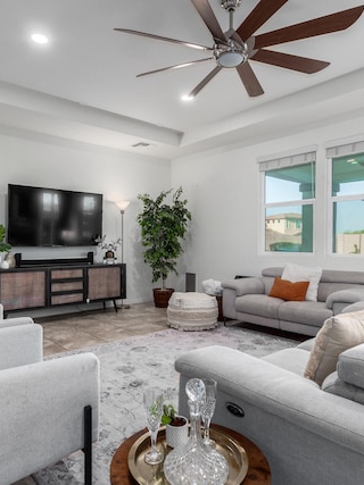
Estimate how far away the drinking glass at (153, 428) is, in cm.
119.2
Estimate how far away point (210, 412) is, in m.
1.22
